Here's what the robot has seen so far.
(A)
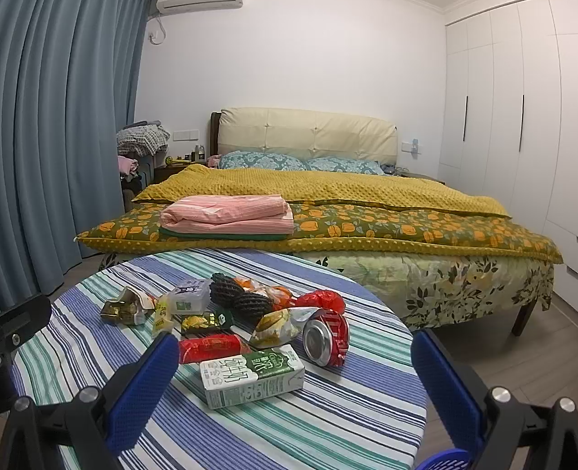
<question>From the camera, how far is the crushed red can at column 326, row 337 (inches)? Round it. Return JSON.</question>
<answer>{"value_in": 13}</answer>
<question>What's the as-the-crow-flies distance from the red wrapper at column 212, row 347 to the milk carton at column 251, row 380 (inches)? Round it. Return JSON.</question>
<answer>{"value_in": 3}</answer>
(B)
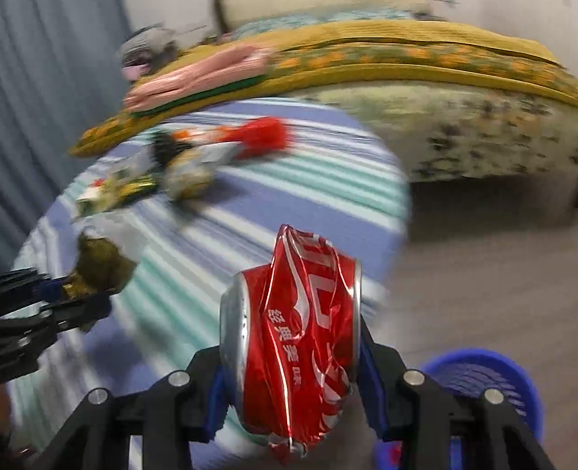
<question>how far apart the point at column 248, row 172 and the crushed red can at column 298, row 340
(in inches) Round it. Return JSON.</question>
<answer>{"value_in": 11}</answer>
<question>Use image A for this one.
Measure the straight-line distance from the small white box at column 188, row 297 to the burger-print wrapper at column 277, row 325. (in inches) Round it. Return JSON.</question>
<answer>{"value_in": 6}</answer>
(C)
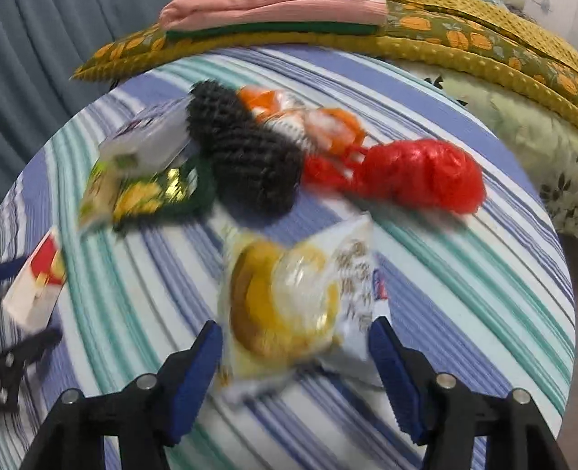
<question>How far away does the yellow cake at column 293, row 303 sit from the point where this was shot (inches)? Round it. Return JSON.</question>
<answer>{"value_in": 4}</answer>
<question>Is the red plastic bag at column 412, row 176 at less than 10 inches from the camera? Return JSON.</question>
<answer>{"value": true}</answer>
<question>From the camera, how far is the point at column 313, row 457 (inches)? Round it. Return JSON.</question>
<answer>{"value_in": 4}</answer>
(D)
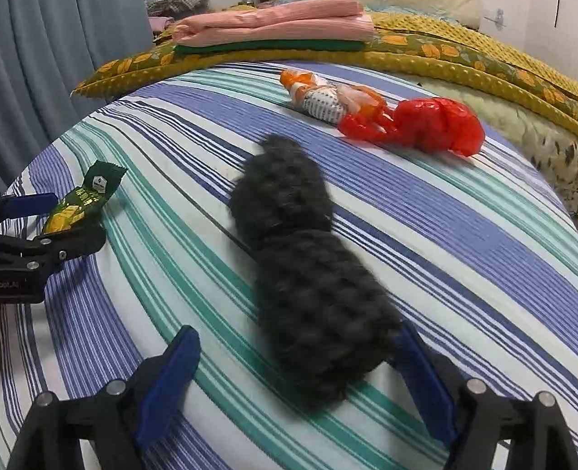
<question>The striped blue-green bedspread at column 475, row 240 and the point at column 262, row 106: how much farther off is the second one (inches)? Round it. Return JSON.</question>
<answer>{"value_in": 5}</answer>
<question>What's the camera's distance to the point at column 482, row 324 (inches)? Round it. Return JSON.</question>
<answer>{"value_in": 4}</answer>
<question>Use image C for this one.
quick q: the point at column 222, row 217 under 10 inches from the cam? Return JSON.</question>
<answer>{"value": true}</answer>
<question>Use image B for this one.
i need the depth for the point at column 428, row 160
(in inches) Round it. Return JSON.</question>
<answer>{"value_in": 24}</answer>
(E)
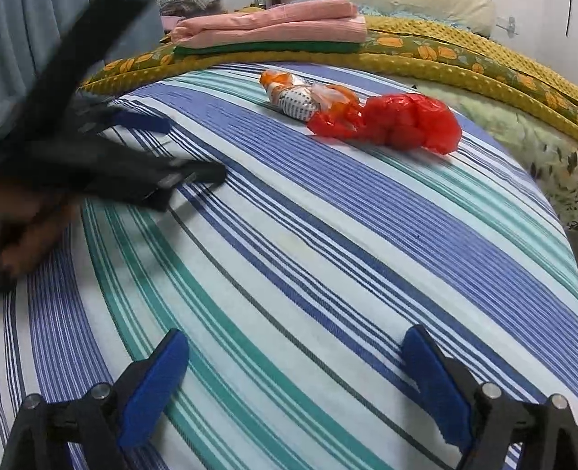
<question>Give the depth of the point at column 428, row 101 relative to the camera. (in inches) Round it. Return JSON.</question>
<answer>{"value_in": 7}</answer>
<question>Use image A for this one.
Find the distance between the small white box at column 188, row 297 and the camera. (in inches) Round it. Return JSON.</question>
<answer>{"value_in": 16}</answer>
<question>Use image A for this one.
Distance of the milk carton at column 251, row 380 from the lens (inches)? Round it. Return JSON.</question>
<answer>{"value_in": 11}</answer>
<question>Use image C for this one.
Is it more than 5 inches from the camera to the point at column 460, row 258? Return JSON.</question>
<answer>{"value": true}</answer>
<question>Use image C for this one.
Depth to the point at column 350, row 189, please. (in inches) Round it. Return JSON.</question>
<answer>{"value_in": 7}</answer>
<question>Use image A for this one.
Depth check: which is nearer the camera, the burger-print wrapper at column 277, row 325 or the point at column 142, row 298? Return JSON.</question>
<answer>{"value": "burger-print wrapper at column 277, row 325"}</answer>
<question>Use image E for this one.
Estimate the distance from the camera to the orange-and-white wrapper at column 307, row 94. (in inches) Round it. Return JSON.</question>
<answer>{"value_in": 9}</answer>
